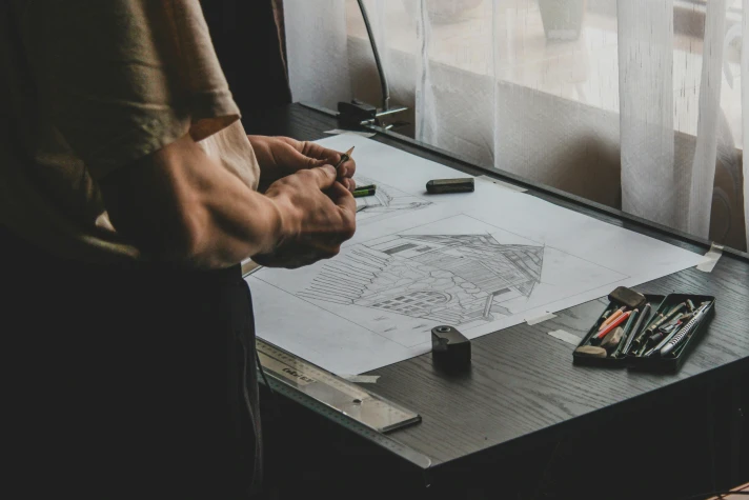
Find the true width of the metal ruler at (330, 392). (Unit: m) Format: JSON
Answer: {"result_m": 0.04}
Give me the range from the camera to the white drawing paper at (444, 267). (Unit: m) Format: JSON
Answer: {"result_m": 2.06}
